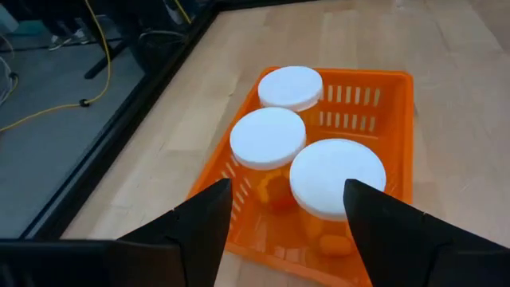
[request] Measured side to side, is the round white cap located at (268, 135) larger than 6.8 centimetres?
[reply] nope
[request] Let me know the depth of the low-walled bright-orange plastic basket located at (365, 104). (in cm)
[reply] I'd say 20.5 centimetres.
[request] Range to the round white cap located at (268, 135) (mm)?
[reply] I'd estimate 160 millimetres.
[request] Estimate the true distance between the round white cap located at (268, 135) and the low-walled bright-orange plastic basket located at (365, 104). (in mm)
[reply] Just about 96 millimetres.
